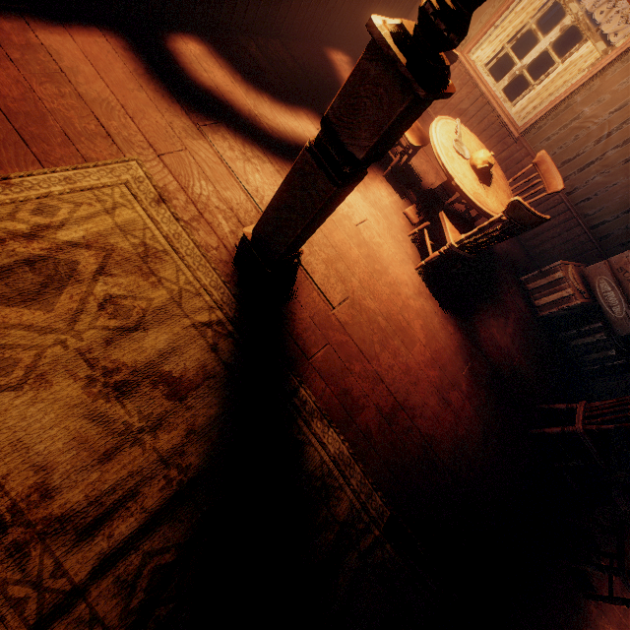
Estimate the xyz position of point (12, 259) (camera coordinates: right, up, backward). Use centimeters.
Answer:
(-162, 30, -169)

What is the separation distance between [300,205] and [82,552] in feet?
6.73

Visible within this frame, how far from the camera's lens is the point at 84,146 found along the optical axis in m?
2.15

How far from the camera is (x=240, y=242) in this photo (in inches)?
96.5

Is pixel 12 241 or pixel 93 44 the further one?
pixel 93 44

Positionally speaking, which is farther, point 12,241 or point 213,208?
point 213,208

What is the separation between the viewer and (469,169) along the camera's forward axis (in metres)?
3.43

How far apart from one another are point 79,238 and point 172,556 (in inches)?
72.5

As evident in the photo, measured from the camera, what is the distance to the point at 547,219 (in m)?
2.89

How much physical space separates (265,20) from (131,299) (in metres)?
3.68

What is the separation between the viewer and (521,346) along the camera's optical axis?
4289 millimetres

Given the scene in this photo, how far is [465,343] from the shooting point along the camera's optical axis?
3631mm

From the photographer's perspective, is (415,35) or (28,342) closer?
(415,35)

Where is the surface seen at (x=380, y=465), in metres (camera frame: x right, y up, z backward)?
(0.51, -1.17, -2.45)

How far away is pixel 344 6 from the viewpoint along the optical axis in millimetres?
4129

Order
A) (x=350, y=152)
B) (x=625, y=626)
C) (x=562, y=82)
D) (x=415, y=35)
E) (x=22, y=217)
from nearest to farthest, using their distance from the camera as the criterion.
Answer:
(x=415, y=35), (x=350, y=152), (x=22, y=217), (x=625, y=626), (x=562, y=82)

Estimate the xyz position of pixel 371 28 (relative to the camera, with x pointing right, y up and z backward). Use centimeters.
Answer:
(22, 111, -122)

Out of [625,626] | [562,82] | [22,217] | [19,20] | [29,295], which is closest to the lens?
[29,295]

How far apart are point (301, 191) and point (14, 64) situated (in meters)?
2.16

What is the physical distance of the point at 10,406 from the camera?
58.2 inches

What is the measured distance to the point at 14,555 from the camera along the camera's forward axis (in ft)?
4.32

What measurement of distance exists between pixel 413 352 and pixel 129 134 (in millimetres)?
3029

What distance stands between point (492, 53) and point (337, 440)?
5.98 m
